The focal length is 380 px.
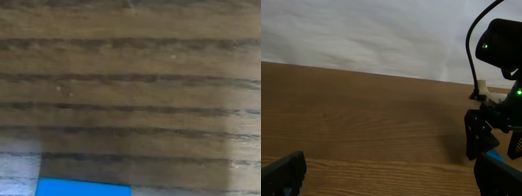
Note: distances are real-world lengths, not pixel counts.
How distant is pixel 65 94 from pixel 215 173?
0.046 meters

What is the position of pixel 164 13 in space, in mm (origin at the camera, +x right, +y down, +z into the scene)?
(7, -19, 91)

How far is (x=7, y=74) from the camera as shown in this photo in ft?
0.300

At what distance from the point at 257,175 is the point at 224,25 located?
42mm

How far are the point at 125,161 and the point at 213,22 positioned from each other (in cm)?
4.1

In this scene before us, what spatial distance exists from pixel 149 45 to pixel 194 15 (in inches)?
0.46

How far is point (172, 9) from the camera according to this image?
0.300 ft

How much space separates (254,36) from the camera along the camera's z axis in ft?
0.315

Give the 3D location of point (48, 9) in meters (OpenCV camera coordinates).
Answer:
(-0.019, -0.020, 0.087)

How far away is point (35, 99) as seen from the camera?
0.309 ft

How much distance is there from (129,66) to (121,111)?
0.039 feet

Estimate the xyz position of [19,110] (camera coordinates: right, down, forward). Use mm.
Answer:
(-28, 3, 95)

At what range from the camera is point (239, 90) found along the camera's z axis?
10.0 cm

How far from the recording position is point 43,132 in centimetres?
9.8

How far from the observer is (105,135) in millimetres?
100

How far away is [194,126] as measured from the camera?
0.102m

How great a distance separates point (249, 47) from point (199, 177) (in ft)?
0.119

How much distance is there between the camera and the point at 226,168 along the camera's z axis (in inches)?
4.22
